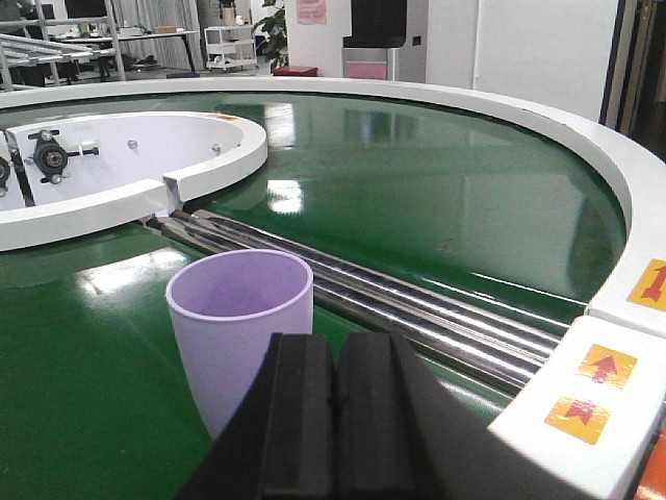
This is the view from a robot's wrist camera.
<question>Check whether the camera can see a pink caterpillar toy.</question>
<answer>No.</answer>
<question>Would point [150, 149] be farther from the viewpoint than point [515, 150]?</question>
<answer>Yes.</answer>
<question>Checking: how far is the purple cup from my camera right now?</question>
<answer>The depth is 24.4cm.</answer>
